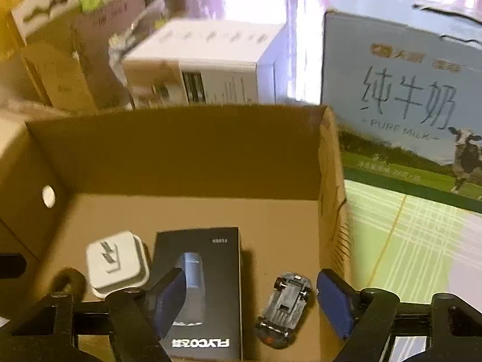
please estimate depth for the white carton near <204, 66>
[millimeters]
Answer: 335 mm.
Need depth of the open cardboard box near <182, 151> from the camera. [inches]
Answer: 12.6 in.
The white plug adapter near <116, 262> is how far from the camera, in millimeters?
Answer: 293 mm.
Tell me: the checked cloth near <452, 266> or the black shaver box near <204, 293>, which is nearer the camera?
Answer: The black shaver box.
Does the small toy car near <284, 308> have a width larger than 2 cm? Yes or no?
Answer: Yes.
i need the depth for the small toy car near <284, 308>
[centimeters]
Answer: 26.5 cm.
